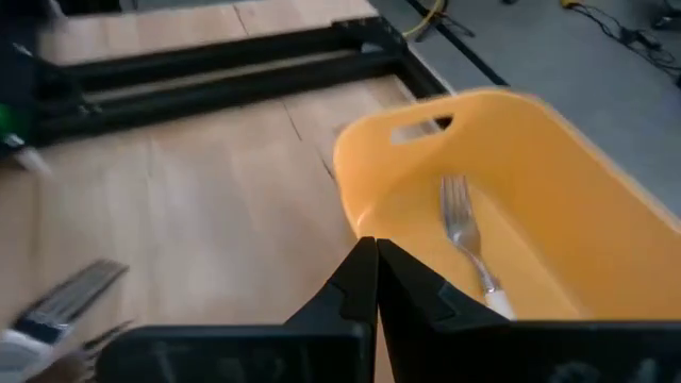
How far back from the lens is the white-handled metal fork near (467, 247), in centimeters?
22.9 centimeters
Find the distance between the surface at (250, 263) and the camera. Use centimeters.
21.4 centimeters
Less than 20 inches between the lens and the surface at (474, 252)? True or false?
true
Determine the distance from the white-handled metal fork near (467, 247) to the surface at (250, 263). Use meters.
0.141 meters
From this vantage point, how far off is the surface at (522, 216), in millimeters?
228 millimeters
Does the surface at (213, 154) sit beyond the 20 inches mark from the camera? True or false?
false
